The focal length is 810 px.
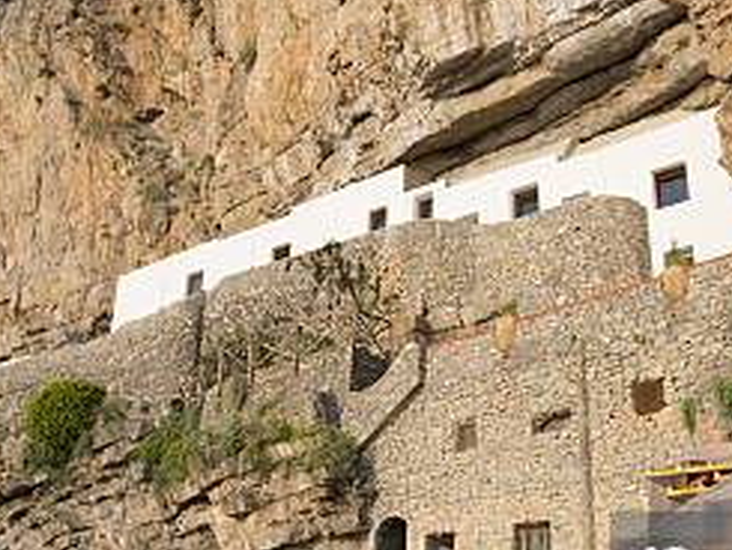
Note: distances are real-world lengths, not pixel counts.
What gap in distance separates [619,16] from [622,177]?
345 centimetres

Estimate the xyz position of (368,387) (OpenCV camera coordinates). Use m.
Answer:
(0.11, 2.27, 15.97)

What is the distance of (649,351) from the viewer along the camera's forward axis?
39.2 ft

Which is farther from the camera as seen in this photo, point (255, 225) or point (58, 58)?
point (58, 58)

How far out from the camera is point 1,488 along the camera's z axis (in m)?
21.4

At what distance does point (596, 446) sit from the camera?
11872 mm

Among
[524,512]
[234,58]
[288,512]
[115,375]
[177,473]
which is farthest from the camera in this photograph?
[234,58]

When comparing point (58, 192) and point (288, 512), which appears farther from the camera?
point (58, 192)

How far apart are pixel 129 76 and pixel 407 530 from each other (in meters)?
21.5

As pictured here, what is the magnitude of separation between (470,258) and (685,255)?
198 inches

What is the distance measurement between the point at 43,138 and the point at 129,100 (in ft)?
11.5

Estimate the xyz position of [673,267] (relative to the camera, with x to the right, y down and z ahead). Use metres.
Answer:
(4.81, -0.10, 12.30)

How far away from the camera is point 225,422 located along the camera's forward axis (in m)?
17.3

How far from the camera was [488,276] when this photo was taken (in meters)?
17.7

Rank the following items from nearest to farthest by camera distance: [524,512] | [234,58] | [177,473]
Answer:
[524,512], [177,473], [234,58]

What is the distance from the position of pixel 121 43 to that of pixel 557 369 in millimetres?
22928

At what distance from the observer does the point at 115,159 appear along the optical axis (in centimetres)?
2875

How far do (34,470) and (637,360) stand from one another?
15.7 meters

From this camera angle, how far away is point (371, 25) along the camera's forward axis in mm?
22149

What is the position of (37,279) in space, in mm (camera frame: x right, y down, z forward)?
(-10991, 354, 28983)

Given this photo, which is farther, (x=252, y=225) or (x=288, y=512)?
(x=252, y=225)

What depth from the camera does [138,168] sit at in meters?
28.3

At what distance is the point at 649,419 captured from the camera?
37.7 ft
